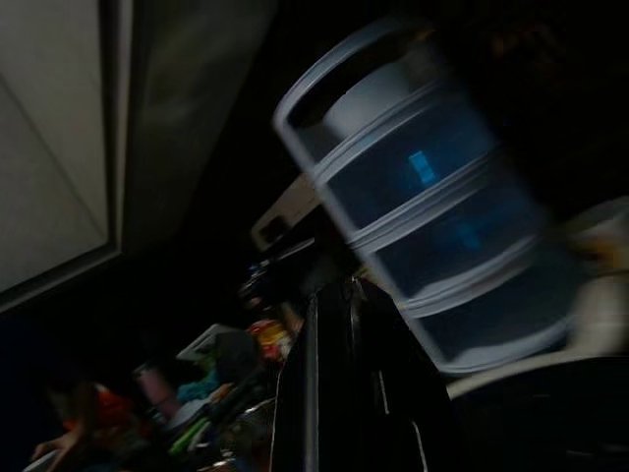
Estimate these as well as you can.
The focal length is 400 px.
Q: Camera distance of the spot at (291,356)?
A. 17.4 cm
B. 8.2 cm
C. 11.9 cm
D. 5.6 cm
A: B. 8.2 cm
